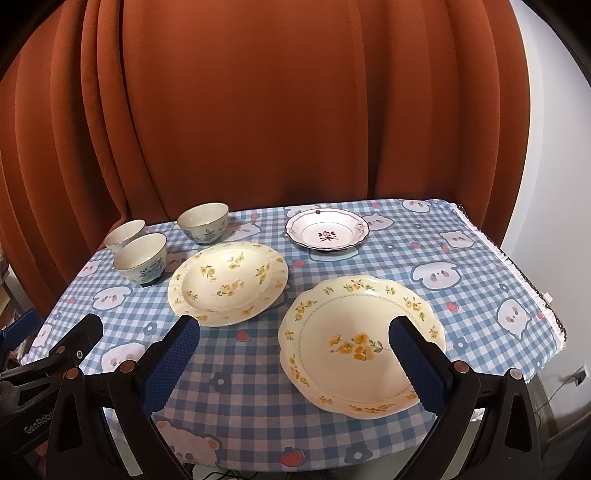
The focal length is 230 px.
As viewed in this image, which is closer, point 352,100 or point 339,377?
point 339,377

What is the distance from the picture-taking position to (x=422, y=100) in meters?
0.45

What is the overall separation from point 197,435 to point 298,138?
1.996 feet

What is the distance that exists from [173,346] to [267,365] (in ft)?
0.70

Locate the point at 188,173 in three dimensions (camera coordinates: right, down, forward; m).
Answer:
(-0.287, -0.218, 0.548)

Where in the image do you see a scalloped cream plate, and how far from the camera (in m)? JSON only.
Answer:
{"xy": [360, 342], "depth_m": 0.277}

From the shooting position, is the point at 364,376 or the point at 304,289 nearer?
the point at 364,376

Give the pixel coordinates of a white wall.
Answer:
[554, 148]

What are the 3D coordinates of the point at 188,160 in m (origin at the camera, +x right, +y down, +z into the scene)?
(-0.279, -0.248, 0.523)

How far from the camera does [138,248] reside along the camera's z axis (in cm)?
41.2

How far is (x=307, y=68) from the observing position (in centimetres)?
39.9

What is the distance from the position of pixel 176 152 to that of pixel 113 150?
8.03 inches

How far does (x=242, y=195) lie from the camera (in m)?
0.61

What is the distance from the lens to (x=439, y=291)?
0.34m

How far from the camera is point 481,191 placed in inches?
19.50

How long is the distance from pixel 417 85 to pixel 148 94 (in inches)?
28.02

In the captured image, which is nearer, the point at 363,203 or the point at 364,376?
the point at 364,376

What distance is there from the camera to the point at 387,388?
0.22 m

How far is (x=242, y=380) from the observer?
246 mm
